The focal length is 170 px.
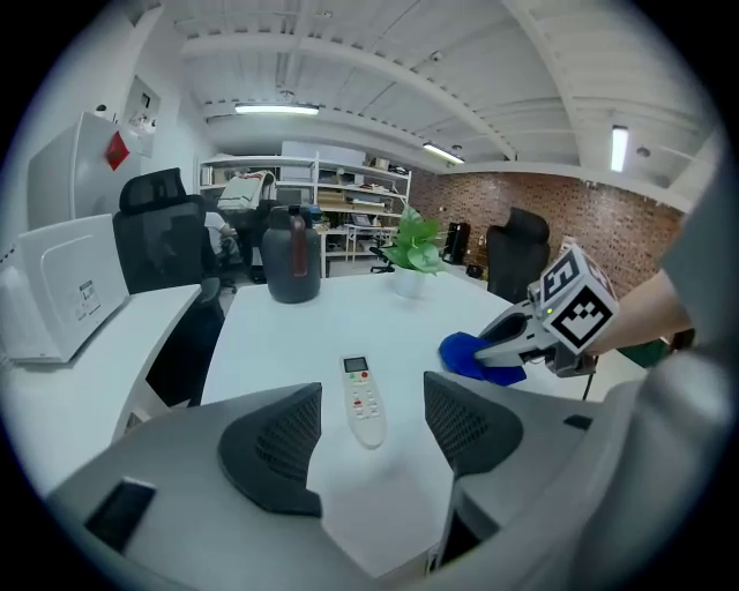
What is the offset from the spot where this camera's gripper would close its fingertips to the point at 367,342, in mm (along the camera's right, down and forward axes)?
(-16, 36, 194)

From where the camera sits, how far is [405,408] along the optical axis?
194 mm

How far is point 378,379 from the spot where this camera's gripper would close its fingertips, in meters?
0.142

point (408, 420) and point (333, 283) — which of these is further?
point (333, 283)

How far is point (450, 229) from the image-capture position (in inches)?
170.11

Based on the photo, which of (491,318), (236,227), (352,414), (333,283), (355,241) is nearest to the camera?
(352,414)

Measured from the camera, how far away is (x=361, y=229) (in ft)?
9.774

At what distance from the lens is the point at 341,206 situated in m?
2.938

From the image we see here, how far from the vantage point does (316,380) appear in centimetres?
21.9

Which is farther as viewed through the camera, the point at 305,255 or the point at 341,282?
the point at 341,282

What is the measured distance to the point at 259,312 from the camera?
345mm

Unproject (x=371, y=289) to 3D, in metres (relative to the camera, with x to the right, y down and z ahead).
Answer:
(-0.003, -0.009, 0.518)

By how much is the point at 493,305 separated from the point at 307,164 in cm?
345.6

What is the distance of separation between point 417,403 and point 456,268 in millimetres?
4461

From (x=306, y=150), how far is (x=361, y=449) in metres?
5.161

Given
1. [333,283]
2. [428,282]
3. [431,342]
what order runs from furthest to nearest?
[428,282]
[333,283]
[431,342]

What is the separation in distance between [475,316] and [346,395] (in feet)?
1.263

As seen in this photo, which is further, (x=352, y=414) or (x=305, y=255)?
(x=305, y=255)

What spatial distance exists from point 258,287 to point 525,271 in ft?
4.415

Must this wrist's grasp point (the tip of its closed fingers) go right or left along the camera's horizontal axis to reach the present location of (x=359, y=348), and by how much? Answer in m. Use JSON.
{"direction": "left", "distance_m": 0.029}

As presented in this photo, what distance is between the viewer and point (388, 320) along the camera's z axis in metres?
0.374

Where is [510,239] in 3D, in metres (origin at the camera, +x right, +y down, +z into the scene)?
(0.818, -0.312, 0.845)

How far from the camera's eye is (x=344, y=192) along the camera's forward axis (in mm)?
2936

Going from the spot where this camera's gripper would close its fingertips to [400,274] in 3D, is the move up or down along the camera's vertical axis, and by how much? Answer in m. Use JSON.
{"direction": "up", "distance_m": 0.102}

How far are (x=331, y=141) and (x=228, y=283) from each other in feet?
10.819

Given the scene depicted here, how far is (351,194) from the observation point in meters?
3.067

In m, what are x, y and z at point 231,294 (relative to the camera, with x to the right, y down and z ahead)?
(-1.785, 0.034, 1.861)
